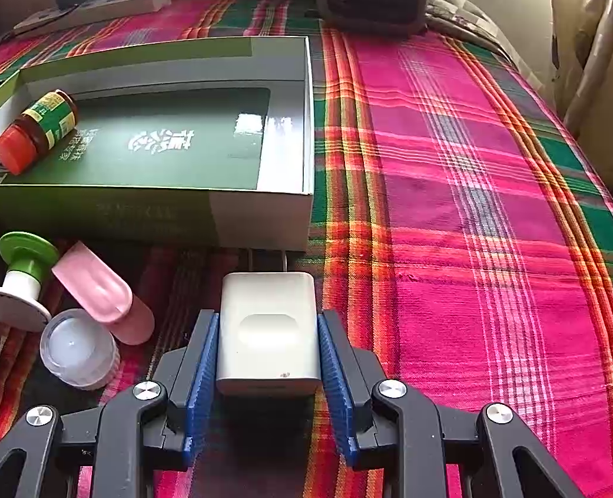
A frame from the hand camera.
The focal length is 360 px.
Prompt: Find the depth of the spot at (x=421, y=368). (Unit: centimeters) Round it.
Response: 13

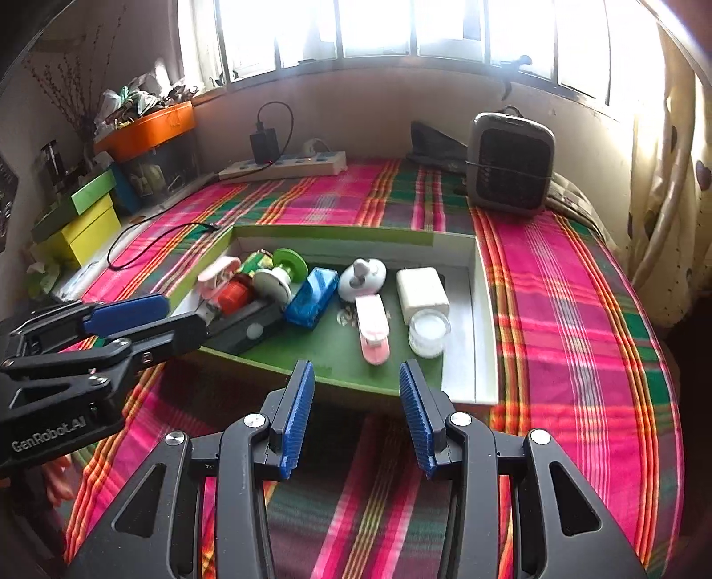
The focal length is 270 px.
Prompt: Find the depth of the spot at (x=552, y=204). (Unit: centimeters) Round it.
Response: 33

